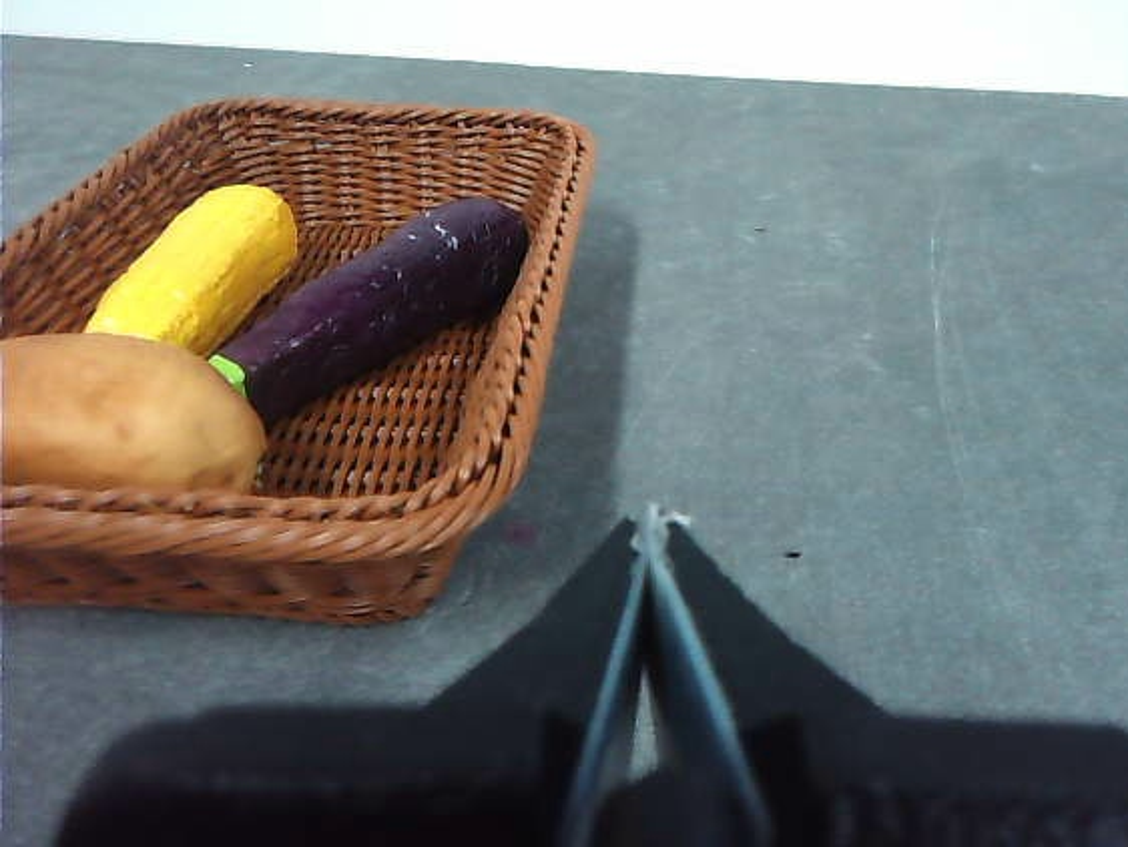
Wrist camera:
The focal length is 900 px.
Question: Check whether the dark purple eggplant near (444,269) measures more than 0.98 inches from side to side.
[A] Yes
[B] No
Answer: A

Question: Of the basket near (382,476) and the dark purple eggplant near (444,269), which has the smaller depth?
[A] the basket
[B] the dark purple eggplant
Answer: A

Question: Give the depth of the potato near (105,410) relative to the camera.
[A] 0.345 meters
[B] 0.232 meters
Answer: B

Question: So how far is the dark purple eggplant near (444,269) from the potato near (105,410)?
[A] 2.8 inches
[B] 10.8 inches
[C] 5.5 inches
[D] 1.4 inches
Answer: C

